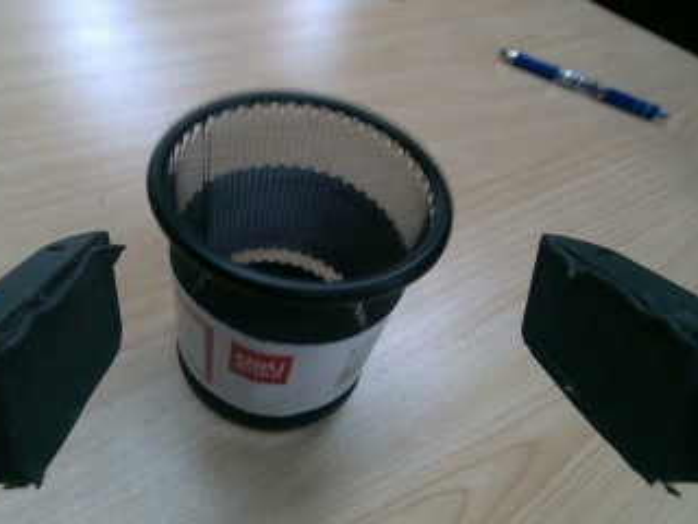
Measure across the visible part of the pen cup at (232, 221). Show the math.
Physical size ≈ 8.4 cm
Edge pixels: (148, 167), (384, 320)
Apparent size = √((384 − 148)² + (320 − 167)²) = 281 px
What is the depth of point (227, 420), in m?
0.192
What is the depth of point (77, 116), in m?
0.302
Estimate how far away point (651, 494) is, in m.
0.195
